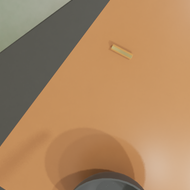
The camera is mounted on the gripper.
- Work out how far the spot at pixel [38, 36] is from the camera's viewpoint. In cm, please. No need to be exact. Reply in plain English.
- The z-distance from the camera to the spot at pixel [38, 36] is 31 centimetres.
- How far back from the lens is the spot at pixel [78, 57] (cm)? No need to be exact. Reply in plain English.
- Along the camera's viewing axis, the spot at pixel [78, 57] is 31 centimetres out.
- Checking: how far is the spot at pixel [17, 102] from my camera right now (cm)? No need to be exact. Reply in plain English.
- From the look of it, the spot at pixel [17, 102] is 34 centimetres from the camera.
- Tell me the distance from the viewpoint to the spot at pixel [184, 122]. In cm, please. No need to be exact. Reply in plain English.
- The depth of the spot at pixel [184, 122] is 31 centimetres.
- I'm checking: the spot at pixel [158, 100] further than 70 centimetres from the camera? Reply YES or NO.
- NO
